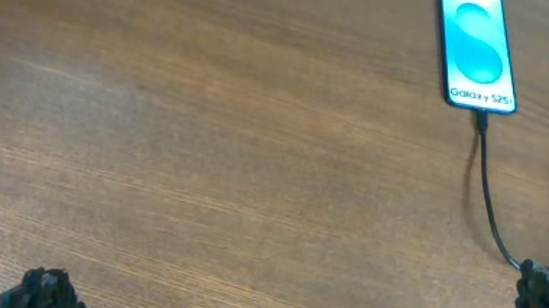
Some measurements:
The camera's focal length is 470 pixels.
Operator: What's the z-distance of the charger seen at [484, 172] from the camera? (Unit: centimetres) Just the number.
Robot: 43.2
Operator: Depth reading at the point at [3, 219]? (Unit: centimetres) Just the number.
Robot: 34.8
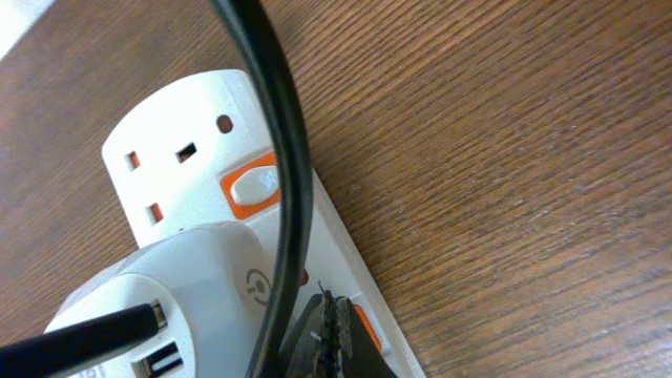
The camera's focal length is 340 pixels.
Operator: What's the z-distance of the white adapter seen at [172, 299] from the camera? (Unit: centimetres) Just the number.
Robot: 7.3
Operator: Depth reading at the point at [634, 36]? (Unit: centimetres) Just the number.
Robot: 9.7
